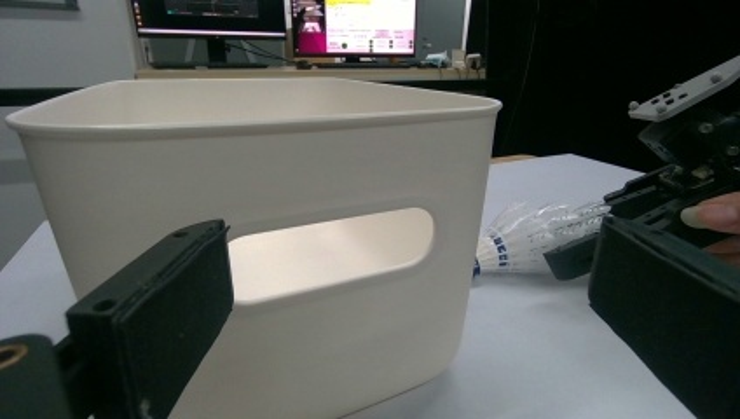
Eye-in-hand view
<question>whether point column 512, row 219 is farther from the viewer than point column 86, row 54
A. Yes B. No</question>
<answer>B</answer>
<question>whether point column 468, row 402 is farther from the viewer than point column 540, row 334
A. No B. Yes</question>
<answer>A</answer>
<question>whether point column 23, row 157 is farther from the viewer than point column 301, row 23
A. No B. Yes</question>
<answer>A</answer>
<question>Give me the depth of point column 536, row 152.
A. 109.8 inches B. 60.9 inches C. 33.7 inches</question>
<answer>B</answer>
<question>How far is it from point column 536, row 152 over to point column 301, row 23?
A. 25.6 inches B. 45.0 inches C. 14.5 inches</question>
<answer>B</answer>
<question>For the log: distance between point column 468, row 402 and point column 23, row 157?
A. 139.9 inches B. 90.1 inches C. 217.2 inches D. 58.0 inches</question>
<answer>D</answer>
